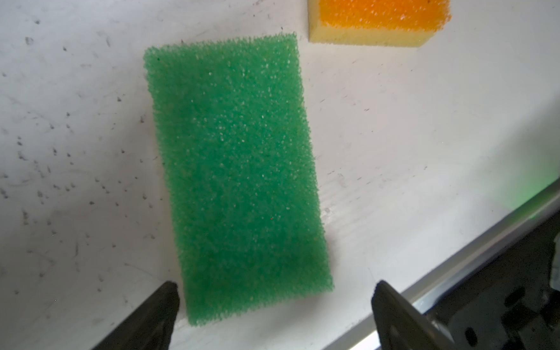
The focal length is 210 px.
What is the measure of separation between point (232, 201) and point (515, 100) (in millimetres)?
185

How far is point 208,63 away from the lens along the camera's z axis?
3.59 inches

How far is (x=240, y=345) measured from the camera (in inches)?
4.62

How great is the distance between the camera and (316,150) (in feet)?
0.40

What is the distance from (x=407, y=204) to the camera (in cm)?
13.0

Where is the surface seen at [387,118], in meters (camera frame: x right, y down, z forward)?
(0.063, -0.031, 0.126)

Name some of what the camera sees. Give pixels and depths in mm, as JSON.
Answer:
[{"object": "green sponge", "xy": [237, 176], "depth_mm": 94}]

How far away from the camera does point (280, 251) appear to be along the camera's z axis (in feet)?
0.32

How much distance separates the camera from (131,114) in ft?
0.34

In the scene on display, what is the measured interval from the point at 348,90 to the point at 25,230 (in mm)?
176

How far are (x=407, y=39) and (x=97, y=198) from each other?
0.592ft

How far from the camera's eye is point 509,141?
0.14 metres

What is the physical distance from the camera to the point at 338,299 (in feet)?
0.41

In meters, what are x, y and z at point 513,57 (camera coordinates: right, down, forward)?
(0.148, -0.070, 0.139)

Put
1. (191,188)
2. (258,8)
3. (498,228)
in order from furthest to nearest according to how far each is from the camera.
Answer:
1. (498,228)
2. (258,8)
3. (191,188)

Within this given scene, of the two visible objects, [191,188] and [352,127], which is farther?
[352,127]

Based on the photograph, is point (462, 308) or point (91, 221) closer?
point (91, 221)
